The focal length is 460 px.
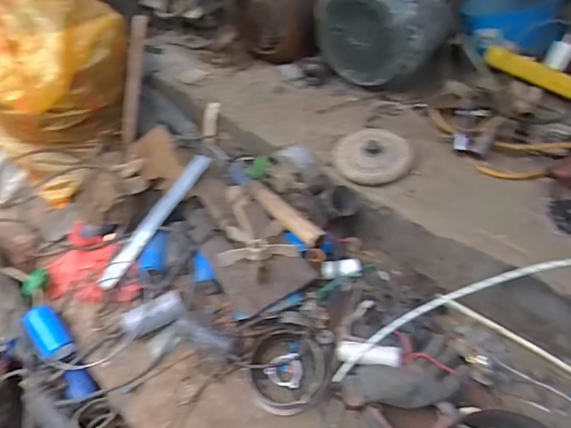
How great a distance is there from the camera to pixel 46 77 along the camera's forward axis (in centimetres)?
83.5

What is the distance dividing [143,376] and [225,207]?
35.9cm

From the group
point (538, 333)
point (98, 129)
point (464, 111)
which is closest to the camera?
point (538, 333)

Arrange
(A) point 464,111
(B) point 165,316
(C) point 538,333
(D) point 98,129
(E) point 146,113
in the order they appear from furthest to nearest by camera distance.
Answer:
(E) point 146,113 > (D) point 98,129 > (A) point 464,111 > (B) point 165,316 > (C) point 538,333

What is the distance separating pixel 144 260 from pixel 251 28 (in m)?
0.63

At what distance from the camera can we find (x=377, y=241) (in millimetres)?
895

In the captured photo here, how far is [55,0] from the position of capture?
883 mm

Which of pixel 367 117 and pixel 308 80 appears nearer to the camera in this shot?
pixel 367 117

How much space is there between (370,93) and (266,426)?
0.74 metres

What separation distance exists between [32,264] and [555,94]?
1.18 m

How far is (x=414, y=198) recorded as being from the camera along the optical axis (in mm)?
845

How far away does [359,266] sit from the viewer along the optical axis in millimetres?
864

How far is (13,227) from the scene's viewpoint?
3.602ft

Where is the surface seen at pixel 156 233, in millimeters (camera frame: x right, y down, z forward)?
(-266, 41, 954)

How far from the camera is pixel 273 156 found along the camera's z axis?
3.096ft

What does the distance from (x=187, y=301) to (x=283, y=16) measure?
0.69 metres

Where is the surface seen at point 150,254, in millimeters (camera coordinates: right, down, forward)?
(-274, 83, 939)

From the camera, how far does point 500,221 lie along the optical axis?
73.6cm

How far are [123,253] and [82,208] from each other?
12.5 centimetres

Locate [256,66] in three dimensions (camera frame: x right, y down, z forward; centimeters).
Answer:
(-7.6, -39.1, 122.2)

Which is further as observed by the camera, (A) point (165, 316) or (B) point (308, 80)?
(B) point (308, 80)

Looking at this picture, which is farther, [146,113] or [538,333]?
[146,113]

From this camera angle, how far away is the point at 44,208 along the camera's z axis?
1131 mm
